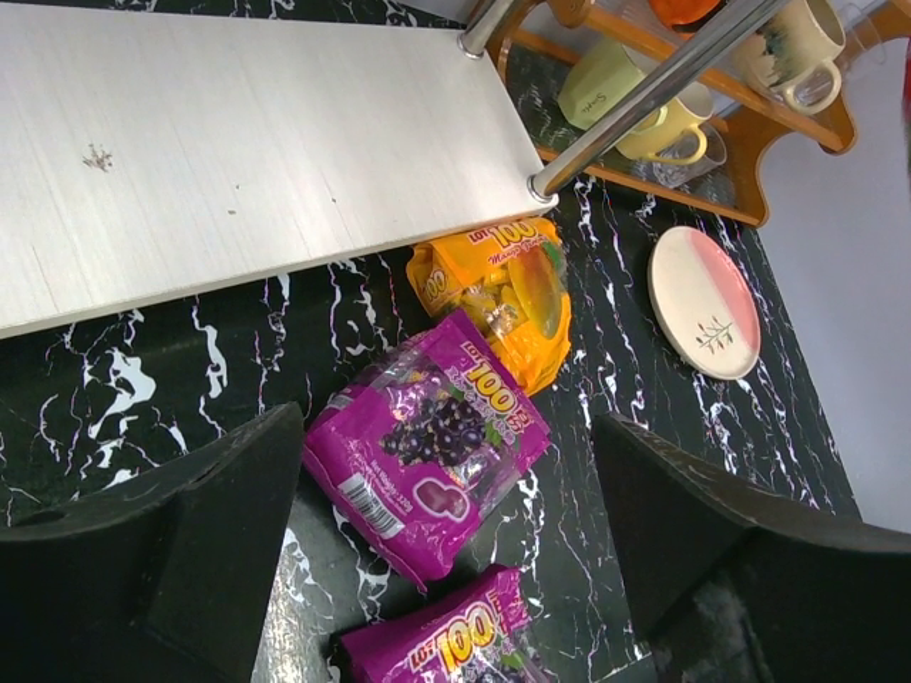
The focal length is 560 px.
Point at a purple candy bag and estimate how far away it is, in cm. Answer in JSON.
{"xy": [416, 451], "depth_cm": 37.6}
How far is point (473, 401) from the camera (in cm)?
40.6
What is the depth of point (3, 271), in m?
0.286
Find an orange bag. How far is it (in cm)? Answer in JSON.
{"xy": [501, 271], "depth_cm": 45.5}
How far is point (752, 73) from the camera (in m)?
0.607
